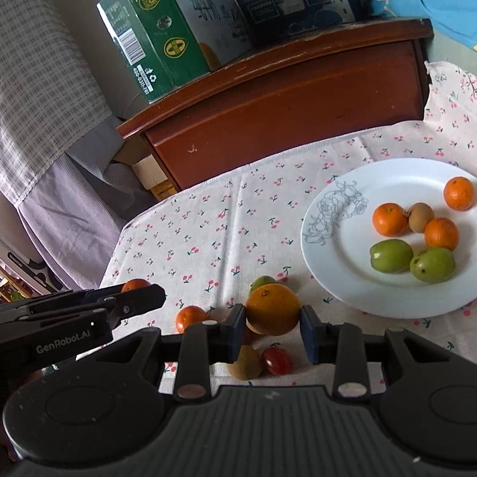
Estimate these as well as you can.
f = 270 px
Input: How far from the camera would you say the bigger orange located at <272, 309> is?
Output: Roughly 13.7 cm.
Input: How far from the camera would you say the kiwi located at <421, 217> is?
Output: Roughly 20.9 cm.
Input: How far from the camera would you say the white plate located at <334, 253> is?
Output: Roughly 24.3 cm.
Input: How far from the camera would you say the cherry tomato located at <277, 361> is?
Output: Roughly 18.6 cm.
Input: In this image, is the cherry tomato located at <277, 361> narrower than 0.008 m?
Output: Nope.
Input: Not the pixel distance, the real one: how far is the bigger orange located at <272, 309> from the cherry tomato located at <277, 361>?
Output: Roughly 7.2 cm.
